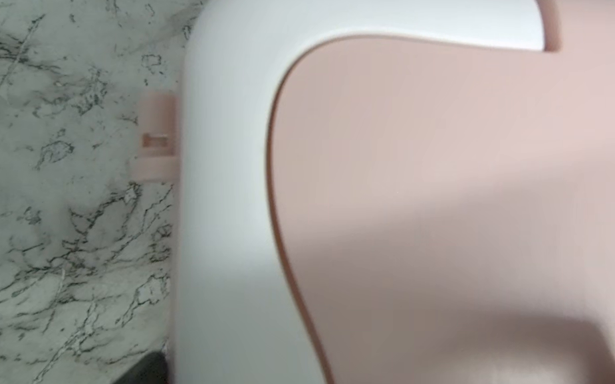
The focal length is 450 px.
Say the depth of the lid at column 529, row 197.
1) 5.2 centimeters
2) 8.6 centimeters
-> 2)
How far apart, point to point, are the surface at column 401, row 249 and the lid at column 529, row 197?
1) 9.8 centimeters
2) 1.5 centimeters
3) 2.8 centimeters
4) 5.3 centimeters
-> 3)
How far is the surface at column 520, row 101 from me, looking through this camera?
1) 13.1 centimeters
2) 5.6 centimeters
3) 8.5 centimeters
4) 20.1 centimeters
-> 3)
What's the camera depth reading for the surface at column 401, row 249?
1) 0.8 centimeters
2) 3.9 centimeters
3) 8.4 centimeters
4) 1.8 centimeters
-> 3)
